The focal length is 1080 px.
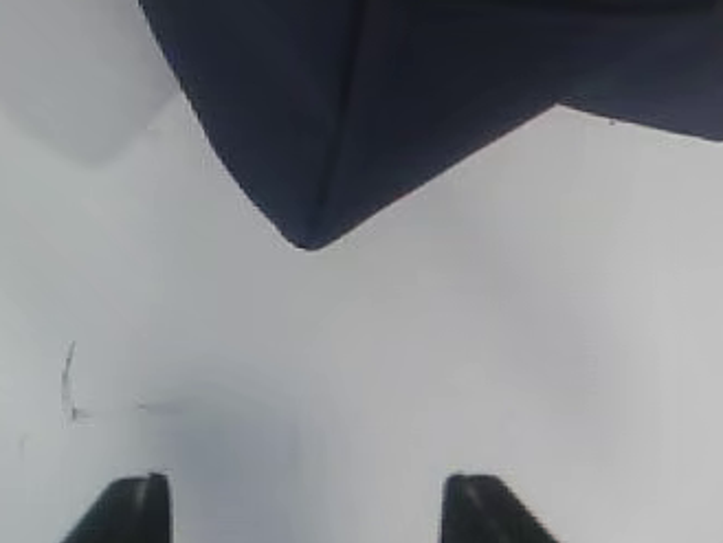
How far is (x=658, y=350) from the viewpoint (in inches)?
13.21

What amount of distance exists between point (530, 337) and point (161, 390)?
0.11 metres

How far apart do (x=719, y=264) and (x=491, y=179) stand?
3.09 inches

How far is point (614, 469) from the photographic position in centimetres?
32.6

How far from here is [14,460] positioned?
0.909ft

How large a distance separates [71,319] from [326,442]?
3.07 inches

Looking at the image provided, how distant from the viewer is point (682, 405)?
1.100 ft

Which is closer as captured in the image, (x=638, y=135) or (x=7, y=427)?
(x=7, y=427)

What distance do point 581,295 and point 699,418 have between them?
52 millimetres

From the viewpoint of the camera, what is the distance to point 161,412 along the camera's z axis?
289mm

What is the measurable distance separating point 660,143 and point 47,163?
18.8cm

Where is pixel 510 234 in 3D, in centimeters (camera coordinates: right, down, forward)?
(4.4, -1.1, 32.7)

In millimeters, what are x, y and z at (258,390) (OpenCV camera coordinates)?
(-29, 33, 298)

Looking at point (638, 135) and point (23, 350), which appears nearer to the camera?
point (23, 350)

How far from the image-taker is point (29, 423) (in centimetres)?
27.9

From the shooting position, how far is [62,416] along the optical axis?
28.1 centimetres

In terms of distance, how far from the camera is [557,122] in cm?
33.7

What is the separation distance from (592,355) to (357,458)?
0.08m

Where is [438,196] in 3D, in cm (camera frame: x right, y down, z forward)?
(2.3, -2.2, 32.1)

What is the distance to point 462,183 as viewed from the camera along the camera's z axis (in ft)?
1.06
